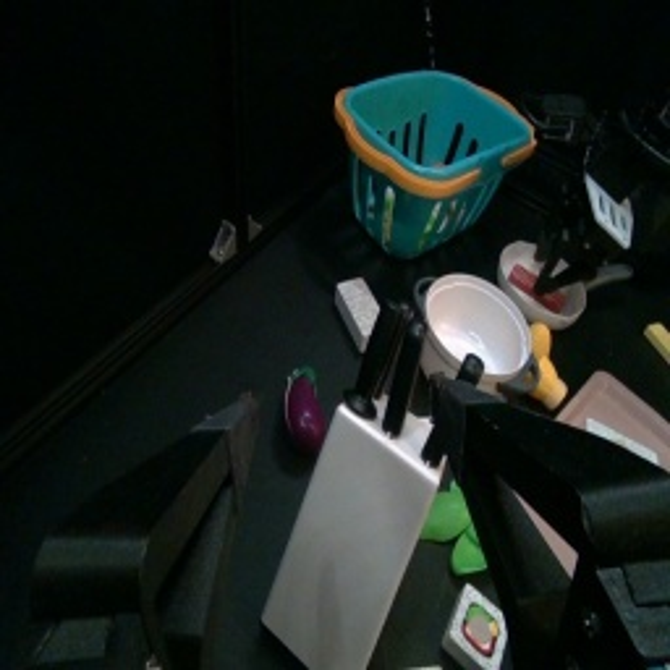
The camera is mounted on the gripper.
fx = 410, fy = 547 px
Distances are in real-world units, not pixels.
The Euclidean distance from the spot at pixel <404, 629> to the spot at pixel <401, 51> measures 750 millimeters.
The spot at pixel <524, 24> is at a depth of 797 millimeters.
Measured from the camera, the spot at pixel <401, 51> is 787 millimeters away.
